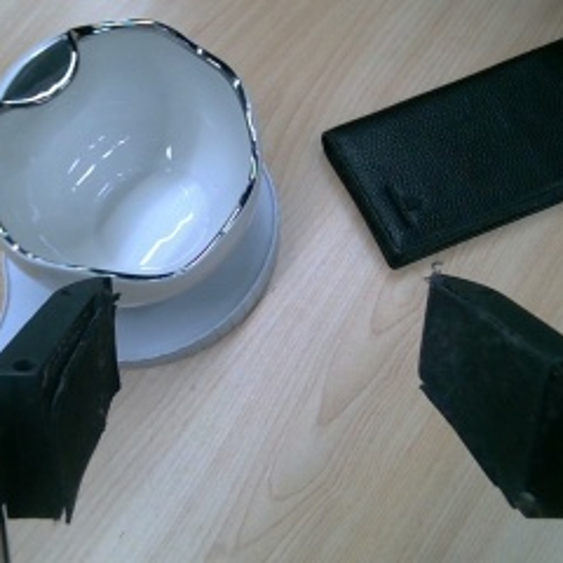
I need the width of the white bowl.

Approximately 11.9 cm.

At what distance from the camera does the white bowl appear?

Approximately 29.9 cm.

